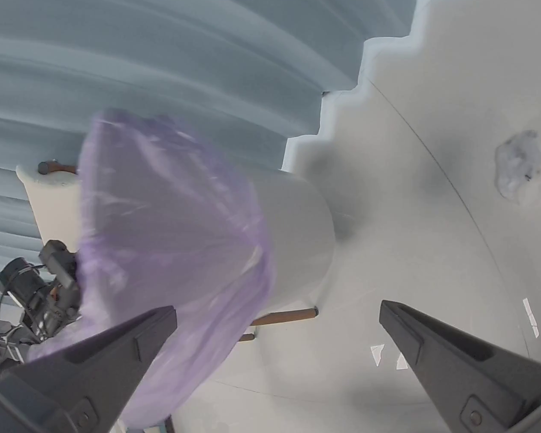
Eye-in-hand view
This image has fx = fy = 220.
Range to pixel (x=216, y=392), in cm? A rough figure will do. Just the number.
Answer:
111
Which of pixel (x=326, y=115) and pixel (x=141, y=42) is at the front, depth-wise?
Answer:
pixel (x=141, y=42)
I wonder if pixel (x=235, y=8) is further away from the camera than pixel (x=213, y=54). Yes or no?
Answer:
No.
Judging from the image, how far is pixel (x=394, y=109) from pixel (x=141, y=42), in cm? A rough figure will do. Just the number.
Answer:
56
Along the viewing direction, how far away is pixel (x=224, y=53), in cm? A rough figure will do. Just the number.
Answer:
40
